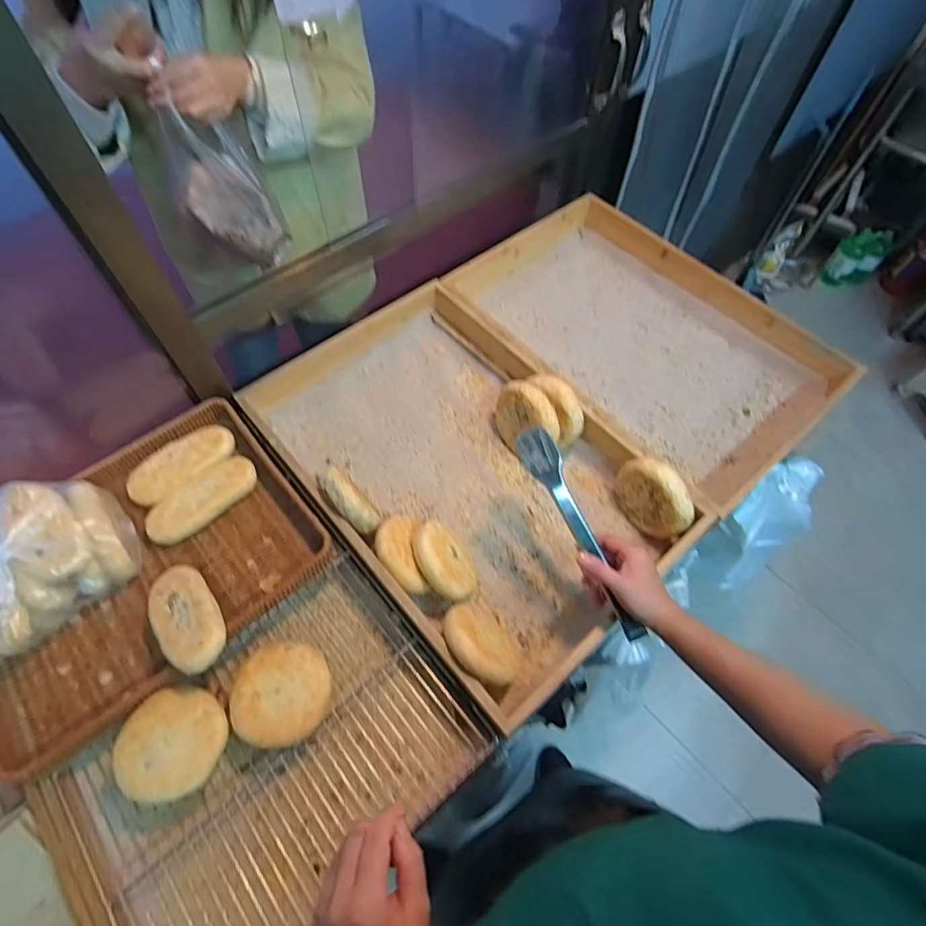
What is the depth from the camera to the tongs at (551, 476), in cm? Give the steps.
Edge pixels: (526, 430), (632, 642)
True span parallel to the image plane ≈ 28.0 cm
Span in the image = √((632 − 526)² + (642 − 430)²) = 237 px
Focal length ≈ 510 px
Depth = focal length × true span ÷ span in the image = 510 × 28.0 ÷ 237 = 60.3 cm
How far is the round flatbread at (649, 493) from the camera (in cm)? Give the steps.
Edge pixels: (626, 461), (682, 535)
True span parallel to the image plane ≈ 13.1 cm
Span in the image = √((682 − 626)² + (535 − 461)²) = 93 px
Depth = focal length × true span ÷ span in the image = 510 × 13.1 ÷ 93 = 71.8 cm
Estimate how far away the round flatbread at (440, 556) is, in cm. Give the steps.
Edge pixels: (420, 522), (466, 598)
True span parallel to the image plane ≈ 12.0 cm
Span in the image = √((466 − 420)² + (598 − 522)²) = 89 px
Depth = focal length × true span ÷ span in the image = 510 × 12.0 ÷ 89 = 68.8 cm
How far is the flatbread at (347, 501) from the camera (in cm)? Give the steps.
Edge pixels: (324, 472), (375, 532)
True span parallel to the image plane ≈ 10.5 cm
Span in the image = √((375 − 324)² + (532 − 472)²) = 79 px
Depth = focal length × true span ÷ span in the image = 510 × 10.5 ÷ 79 = 67.8 cm
